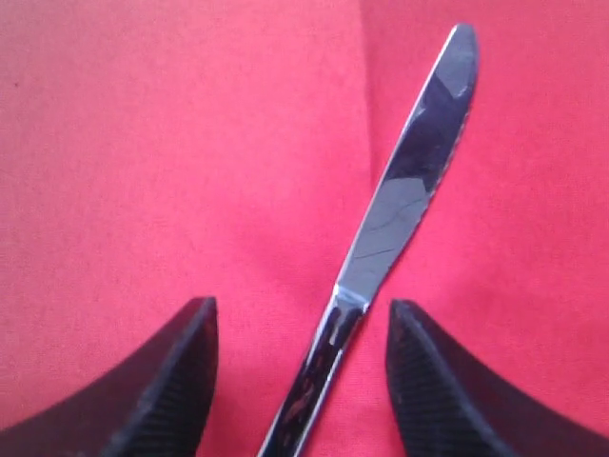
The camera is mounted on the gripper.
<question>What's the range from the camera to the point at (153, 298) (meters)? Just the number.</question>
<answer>0.142</answer>
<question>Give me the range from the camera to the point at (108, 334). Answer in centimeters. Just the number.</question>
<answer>13.9</answer>
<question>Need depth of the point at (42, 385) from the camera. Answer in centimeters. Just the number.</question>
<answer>13.6</answer>
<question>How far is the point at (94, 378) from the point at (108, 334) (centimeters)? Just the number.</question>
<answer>1.3</answer>
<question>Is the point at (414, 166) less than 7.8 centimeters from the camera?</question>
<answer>nope</answer>
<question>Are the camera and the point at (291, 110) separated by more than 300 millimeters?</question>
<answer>nope</answer>
